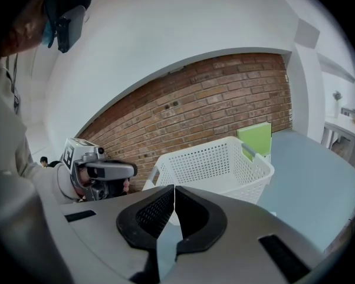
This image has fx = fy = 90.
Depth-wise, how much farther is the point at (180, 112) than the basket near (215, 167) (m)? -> 0.26
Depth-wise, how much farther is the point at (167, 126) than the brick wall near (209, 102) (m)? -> 0.12
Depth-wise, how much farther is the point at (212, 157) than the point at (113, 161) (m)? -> 0.25
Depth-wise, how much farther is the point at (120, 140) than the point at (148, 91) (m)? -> 0.23
